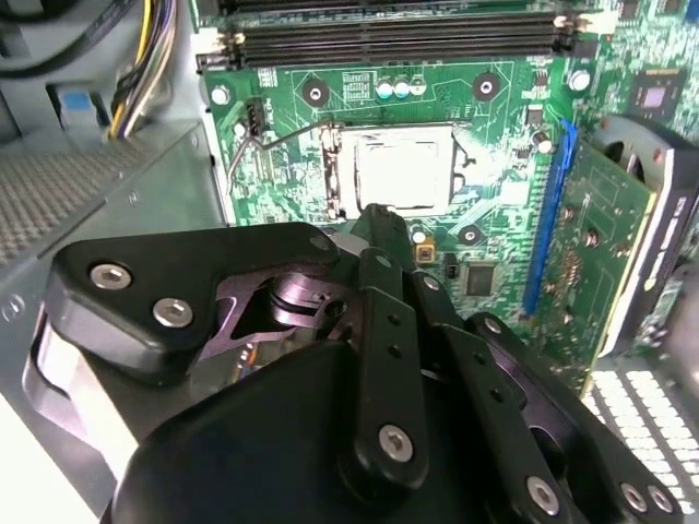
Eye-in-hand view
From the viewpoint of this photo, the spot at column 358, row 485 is 6.0 cm away.
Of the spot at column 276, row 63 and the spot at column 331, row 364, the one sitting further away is the spot at column 276, row 63.
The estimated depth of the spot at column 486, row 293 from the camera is 24.6 cm.
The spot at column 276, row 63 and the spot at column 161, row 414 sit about 15.9 cm from each other.
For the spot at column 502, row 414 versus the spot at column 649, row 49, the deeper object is the spot at column 649, row 49.
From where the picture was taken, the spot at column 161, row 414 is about 6.6 cm away.
